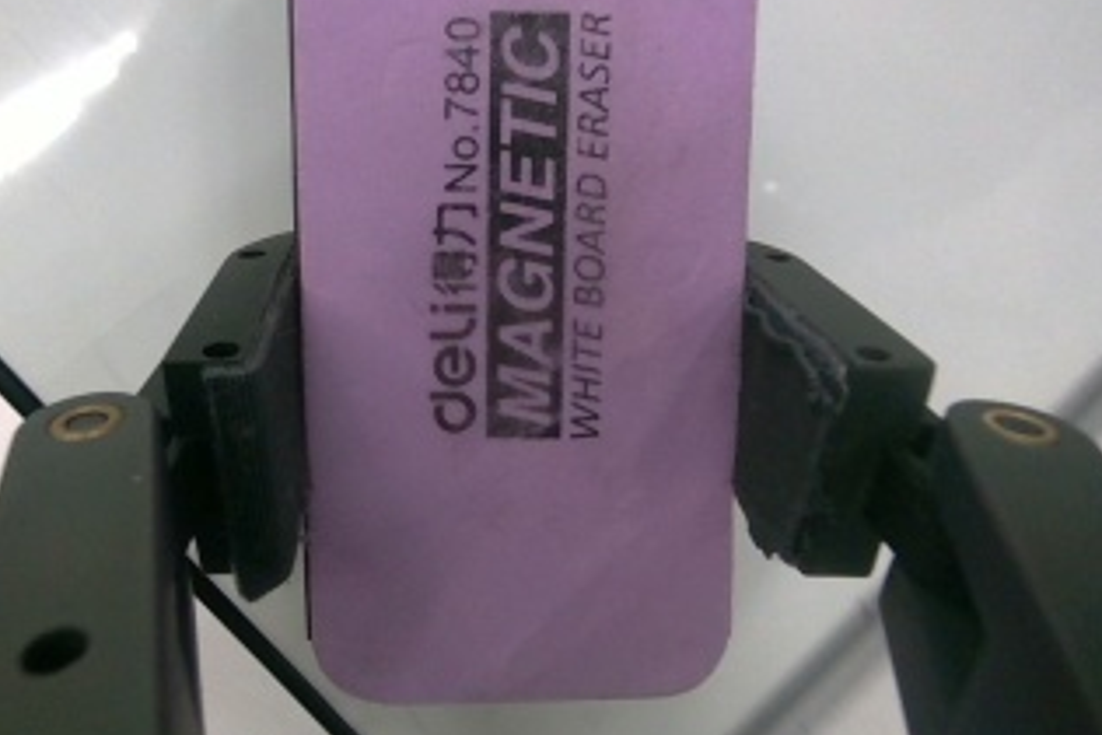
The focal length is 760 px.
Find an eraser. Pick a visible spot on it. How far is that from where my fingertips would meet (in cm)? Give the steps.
Where the fingertips would meet: pixel (492, 331), depth ≈ 10.8 cm
Eraser: pixel (523, 75), depth ≈ 9.6 cm
Ahead = object depth − fingertip depth = 9.6 − 10.8 = -1.2 cm
Right of the fingertips ≈ 0.3 cm
Down from the fingertips ≈ -3.2 cm
Distance = √(ahead² + right² + down²) = √((-1.2)² + 0.3² + (-3.2)²) = 3.4 cm
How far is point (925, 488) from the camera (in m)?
0.08
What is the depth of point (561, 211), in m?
0.10
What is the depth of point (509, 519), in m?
0.10
